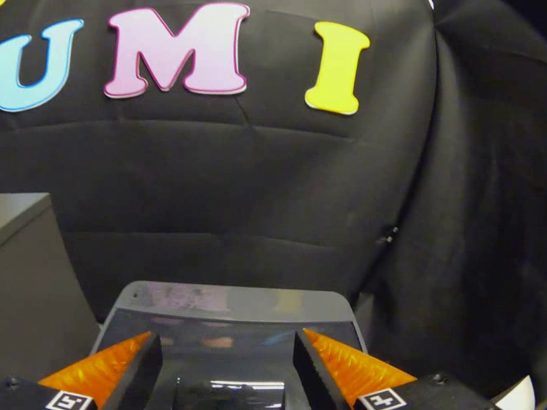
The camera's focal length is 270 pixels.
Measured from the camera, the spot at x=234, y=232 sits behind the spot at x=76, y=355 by 56 cm.
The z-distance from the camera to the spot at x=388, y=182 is 84 cm.
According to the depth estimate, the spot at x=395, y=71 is 67 cm from the camera.
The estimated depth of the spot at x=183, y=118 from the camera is 61 cm.
